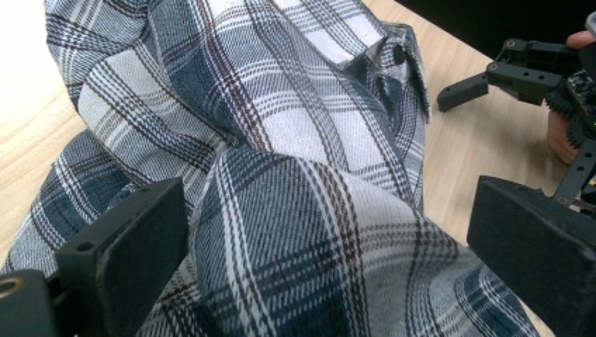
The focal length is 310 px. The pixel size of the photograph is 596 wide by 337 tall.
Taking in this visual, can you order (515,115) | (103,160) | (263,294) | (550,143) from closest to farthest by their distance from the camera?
(263,294)
(103,160)
(550,143)
(515,115)

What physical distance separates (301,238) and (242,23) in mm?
82

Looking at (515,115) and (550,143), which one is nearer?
(550,143)

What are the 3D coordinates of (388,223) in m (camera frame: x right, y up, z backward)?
(0.024, -0.014, -0.080)

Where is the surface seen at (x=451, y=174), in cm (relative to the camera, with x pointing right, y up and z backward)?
(12.3, -0.5, -24.4)

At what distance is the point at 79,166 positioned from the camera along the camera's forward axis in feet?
0.48

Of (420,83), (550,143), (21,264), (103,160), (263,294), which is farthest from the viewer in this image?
(550,143)

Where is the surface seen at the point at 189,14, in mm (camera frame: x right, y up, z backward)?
(-43, 60, -118)

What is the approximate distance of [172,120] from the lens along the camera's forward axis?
5.37 inches

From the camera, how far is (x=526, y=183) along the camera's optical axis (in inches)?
10.16

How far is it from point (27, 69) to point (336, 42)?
0.672 ft

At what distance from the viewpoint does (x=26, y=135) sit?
18.1 cm

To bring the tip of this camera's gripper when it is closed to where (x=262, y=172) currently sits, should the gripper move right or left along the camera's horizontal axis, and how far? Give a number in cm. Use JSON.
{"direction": "left", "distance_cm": 1.9}

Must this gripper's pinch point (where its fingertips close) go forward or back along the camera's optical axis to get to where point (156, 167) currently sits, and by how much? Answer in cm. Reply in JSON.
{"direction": "forward", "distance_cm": 2.2}

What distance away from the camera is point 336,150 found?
0.334ft

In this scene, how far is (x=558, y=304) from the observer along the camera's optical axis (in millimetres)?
65

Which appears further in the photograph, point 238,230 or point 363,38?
point 363,38

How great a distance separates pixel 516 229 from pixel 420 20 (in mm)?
323

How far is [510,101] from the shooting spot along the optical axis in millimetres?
303

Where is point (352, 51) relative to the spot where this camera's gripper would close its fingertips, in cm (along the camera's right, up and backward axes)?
(1.5, 6.2, -2.6)

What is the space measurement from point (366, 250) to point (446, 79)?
10.90 inches

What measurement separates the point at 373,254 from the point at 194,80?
0.283ft

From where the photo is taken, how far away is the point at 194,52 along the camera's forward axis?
113 mm

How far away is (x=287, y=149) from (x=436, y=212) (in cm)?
17.3

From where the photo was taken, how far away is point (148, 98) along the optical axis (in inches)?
5.36

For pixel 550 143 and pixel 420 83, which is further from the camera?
pixel 550 143

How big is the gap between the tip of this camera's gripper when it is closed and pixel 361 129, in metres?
0.03
